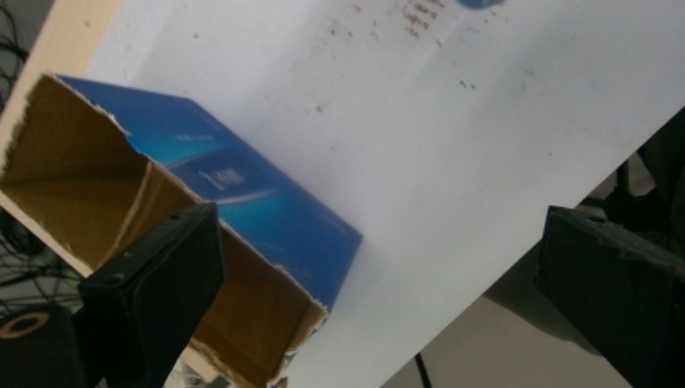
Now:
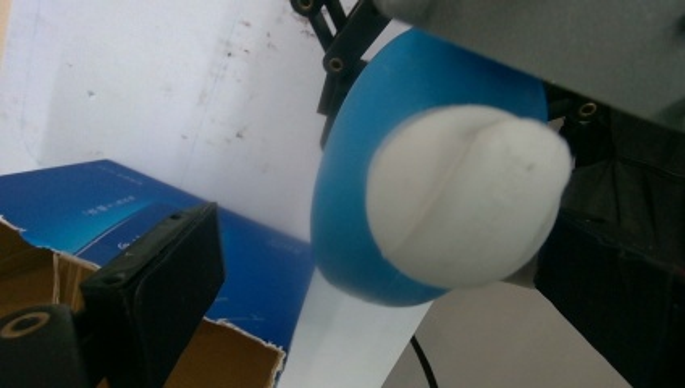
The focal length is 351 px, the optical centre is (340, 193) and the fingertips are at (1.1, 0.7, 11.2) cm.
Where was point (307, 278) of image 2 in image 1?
[351, 256]
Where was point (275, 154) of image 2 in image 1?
[347, 136]
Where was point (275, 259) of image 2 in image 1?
[325, 230]
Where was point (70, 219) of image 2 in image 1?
[164, 138]
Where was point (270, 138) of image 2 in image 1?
[347, 119]
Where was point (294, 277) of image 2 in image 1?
[339, 251]
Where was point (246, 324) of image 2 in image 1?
[298, 276]
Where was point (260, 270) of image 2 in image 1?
[312, 235]
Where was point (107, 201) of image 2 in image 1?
[192, 133]
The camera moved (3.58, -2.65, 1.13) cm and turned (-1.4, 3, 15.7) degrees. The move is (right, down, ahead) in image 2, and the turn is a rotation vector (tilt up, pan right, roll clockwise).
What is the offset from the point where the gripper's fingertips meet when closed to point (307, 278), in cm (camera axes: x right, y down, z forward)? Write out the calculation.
Same point in image 1: (351, 256)
Lens distortion: small
Corrected for the turn = (351, 256) rotated by (1.4, -3, -15.7) degrees = (348, 244)
Shift in x = 348 − 307 = 41 px
Pixels from centre = 348 − 340 = 8 px
Depth = (focal length × move right − pixels from centre × move ahead) / shift = (351 × 3.58 − 8 × 1.13) / 41 = (1256.58 − 9.04) / 41 = 1247.54 / 41 = 30.4 cm
Right of the camera = (x − centre x) × depth / focal length = (307 − 340) × 30.4 / 351 = -2.9 cm
Down from the camera = (y − centre y) × depth / focal length = (278 − 193) × 30.4 / 351 = 7.4 cm
From the fingertips = (right, down, depth) − fingertips = (-2.9, 7.4, 30.4) − (1.1, 0.7, 11.2) = (-4.0, 6.7, 19.2) cm
Would the fingertips close on that exact spot? no
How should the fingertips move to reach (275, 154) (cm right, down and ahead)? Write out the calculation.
Same point in image 1: (347, 136)
Lens distortion: small
Corrected for the turn = (347, 136) rotated by (1.4, -3, -15.7) degrees = (312, 130)
Shift in x = 312 − 275 = 37 px
Pixels from centre = 312 − 340 = -28 px
Depth = (focal length × move right − pixels from centre × move ahead) / shift = (351 × 3.58 − (-28) × 1.13) / 37 = (1256.58 − (-31.64)) / 37 = 1288.22 / 37 = 34.8 cm
Right of the camera = (x − centre x) × depth / focal length = (275 − 340) × 34.8 / 351 = -6.4 cm
Down from the camera = (y − centre y) × depth / focal length = (154 − 193) × 34.8 / 351 = -3.9 cm
From the fingertips = (right, down, depth) − fingertips = (-6.4, -3.9, 34.8) − (1.1, 0.7, 11.2) = (-7.5, -4.6, 23.6) cm
Would the fingertips close on that exact spot? no
